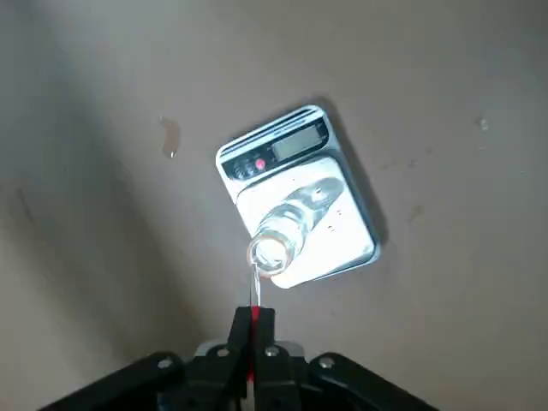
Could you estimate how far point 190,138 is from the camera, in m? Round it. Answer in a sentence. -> Point 190,138 has a depth from the camera of 0.44 metres.
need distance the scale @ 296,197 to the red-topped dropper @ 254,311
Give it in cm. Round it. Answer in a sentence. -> distance from the scale @ 296,197 to the red-topped dropper @ 254,311 is roughly 26 centimetres
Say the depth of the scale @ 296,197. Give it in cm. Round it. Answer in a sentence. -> The range from the camera to the scale @ 296,197 is 40 centimetres.
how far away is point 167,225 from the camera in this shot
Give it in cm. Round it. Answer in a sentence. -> In camera coordinates, point 167,225 has a depth of 49 centimetres.
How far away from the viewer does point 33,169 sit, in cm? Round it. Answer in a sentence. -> Point 33,169 has a depth from the camera of 51 centimetres.
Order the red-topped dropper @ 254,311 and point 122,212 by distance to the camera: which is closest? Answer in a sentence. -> Between the red-topped dropper @ 254,311 and point 122,212, the one closer to the camera is the red-topped dropper @ 254,311.
